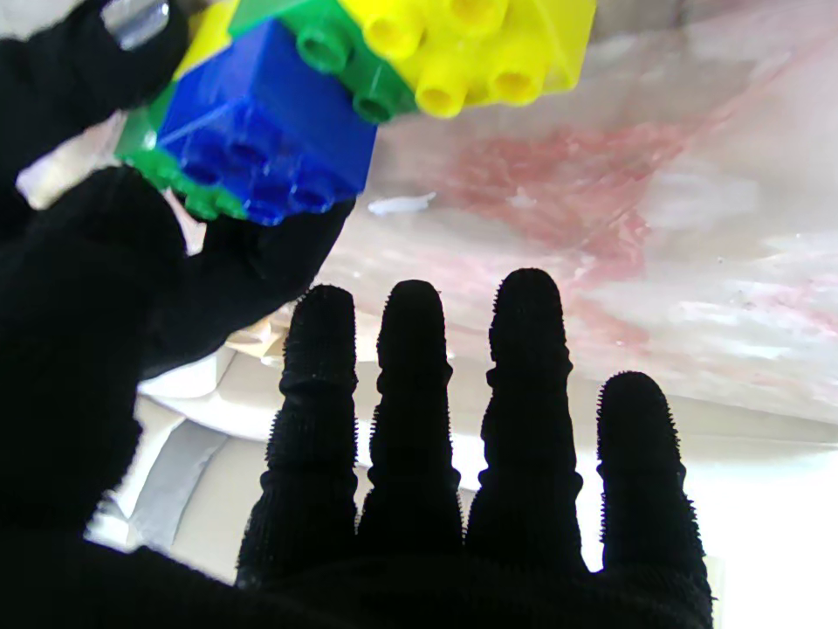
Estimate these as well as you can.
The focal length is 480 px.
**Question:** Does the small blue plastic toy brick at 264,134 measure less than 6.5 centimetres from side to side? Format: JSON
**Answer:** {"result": true}

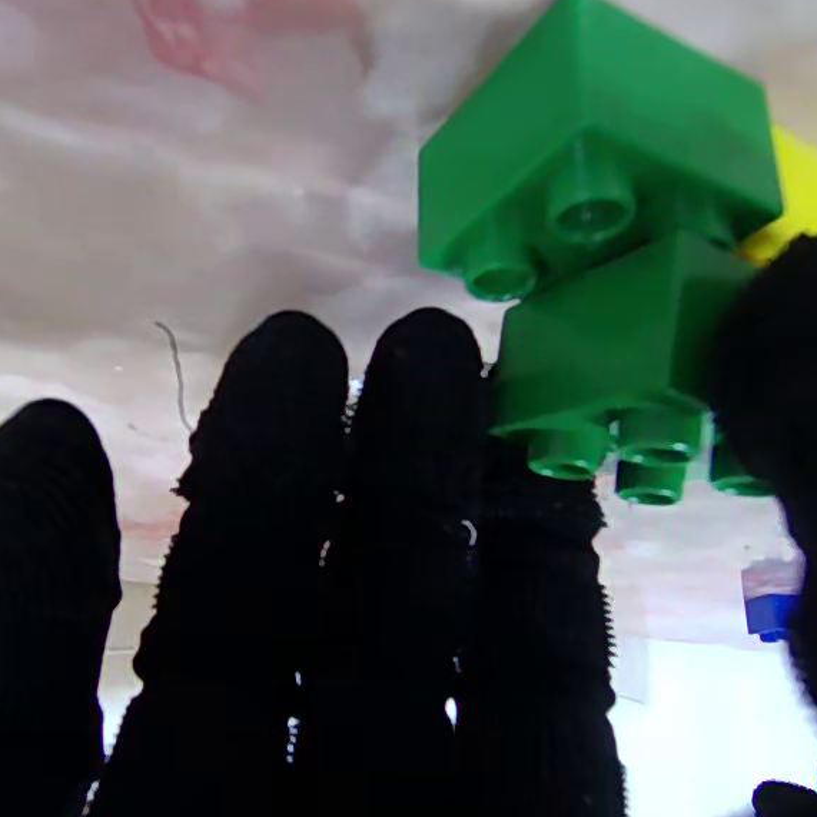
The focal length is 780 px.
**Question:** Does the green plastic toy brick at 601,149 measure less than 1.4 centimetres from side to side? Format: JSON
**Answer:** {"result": false}

